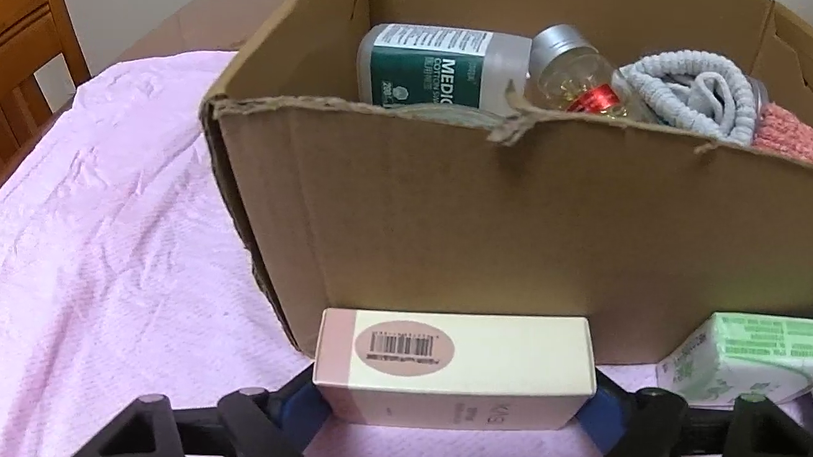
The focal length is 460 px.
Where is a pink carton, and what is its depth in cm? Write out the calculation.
Pixel: (455, 368)
Opposite edges: (315, 366), (595, 376)
Span in the image = sqrt((595 - 315)**2 + (376 - 366)**2) = 280 px
Actual span ~ 7.7 cm
Depth = focal length * actual span / span in the image = 460 * 7.7 / 280 = 12.7 cm
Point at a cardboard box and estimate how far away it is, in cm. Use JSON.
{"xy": [554, 226], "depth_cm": 10.1}
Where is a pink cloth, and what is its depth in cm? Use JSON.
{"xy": [107, 275], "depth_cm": 17.0}
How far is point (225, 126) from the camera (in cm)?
8.4
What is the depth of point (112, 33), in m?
1.050
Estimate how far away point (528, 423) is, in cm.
13.9
